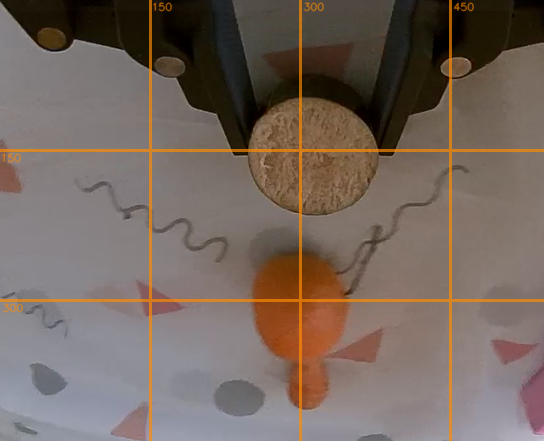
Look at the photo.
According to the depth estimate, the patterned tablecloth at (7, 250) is 0.179 m from the camera.
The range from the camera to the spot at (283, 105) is 0.100 m.
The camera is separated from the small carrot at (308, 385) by 0.195 m.
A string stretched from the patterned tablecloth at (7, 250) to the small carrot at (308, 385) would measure 0.172 m.
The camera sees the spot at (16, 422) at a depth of 0.296 m.
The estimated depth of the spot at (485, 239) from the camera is 0.144 m.
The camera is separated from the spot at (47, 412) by 0.233 m.
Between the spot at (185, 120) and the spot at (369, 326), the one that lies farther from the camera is the spot at (369, 326).
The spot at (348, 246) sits 0.156 m from the camera.
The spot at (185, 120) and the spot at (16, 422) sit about 0.351 m from each other.
